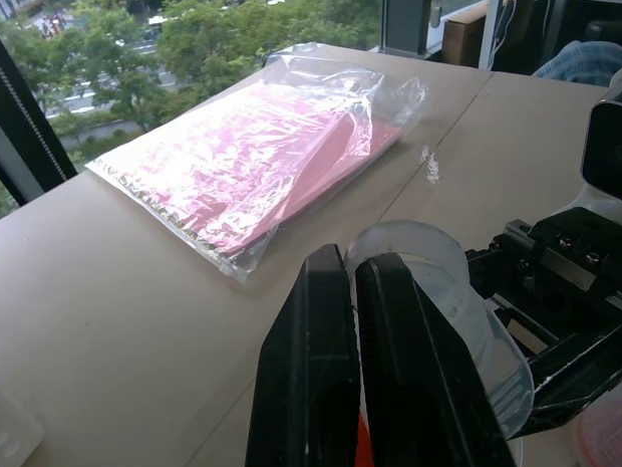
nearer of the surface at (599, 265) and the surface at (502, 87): surface at (599, 265)
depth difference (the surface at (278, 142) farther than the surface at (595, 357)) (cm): 39.0
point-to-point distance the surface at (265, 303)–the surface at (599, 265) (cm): 25.3
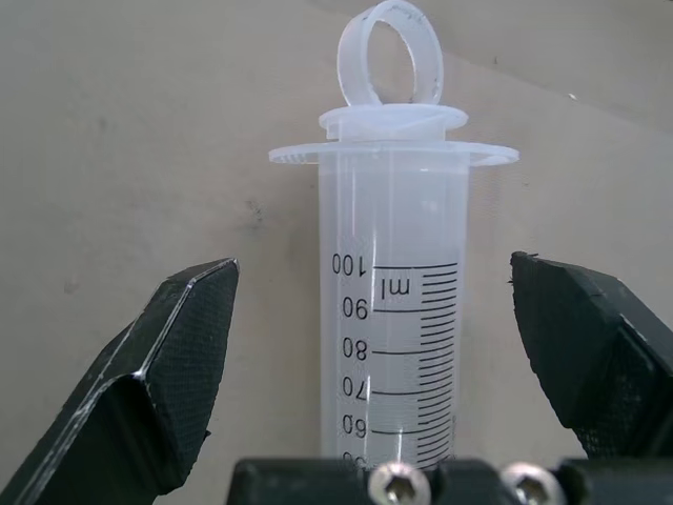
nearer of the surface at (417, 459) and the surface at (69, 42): surface at (417, 459)
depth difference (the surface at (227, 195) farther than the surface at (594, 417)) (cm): 5.9
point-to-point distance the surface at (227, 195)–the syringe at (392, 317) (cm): 6.3
